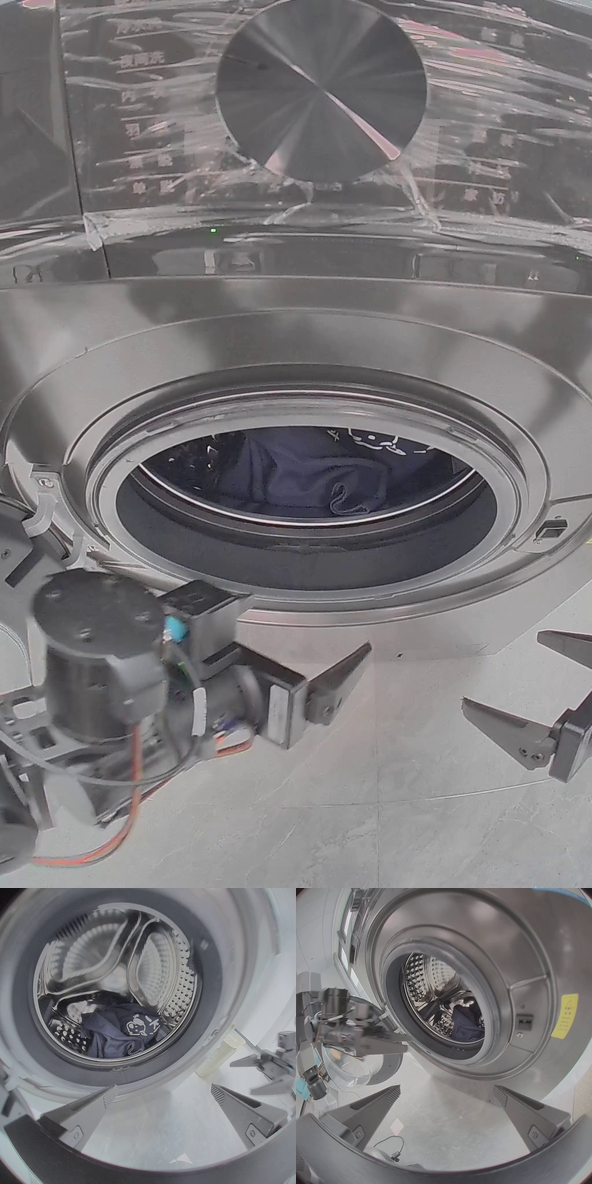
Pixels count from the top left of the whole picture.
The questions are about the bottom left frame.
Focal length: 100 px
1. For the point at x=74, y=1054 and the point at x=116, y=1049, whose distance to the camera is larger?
The point at x=116, y=1049
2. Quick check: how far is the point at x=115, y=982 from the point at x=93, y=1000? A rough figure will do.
0.10 meters
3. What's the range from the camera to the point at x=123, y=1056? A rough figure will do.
0.29 meters
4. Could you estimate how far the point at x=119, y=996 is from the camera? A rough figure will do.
0.34 meters
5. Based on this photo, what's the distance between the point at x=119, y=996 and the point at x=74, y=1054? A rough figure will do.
0.24 meters
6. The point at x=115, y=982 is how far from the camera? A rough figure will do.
0.30 meters
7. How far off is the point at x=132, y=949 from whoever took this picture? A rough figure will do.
0.25 meters
